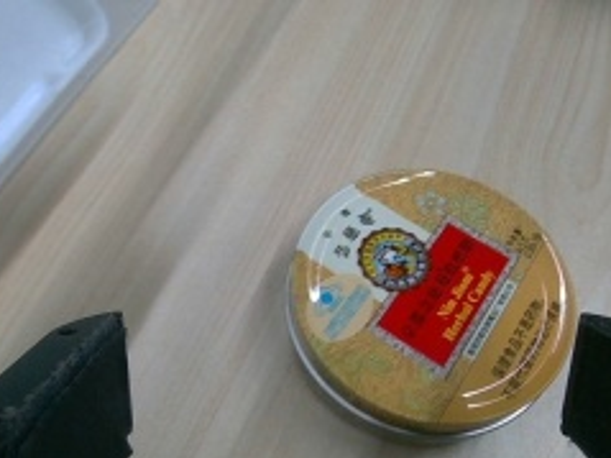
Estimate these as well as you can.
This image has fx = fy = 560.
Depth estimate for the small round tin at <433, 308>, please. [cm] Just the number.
13.2

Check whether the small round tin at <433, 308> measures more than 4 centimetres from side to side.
Yes

